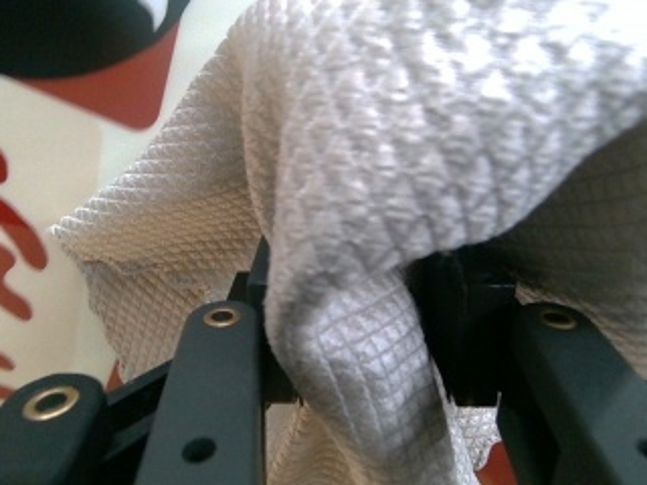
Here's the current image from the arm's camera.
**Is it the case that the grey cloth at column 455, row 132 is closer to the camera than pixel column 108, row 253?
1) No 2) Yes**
2)

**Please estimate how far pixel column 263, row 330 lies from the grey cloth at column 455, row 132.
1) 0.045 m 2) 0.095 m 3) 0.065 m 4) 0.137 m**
1)

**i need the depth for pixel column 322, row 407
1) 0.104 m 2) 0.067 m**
2)

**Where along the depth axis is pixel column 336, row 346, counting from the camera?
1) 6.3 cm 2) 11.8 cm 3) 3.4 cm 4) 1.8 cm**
1)

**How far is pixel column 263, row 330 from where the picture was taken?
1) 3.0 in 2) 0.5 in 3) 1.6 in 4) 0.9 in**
1)

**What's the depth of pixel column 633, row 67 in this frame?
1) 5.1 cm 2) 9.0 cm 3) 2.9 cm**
1)

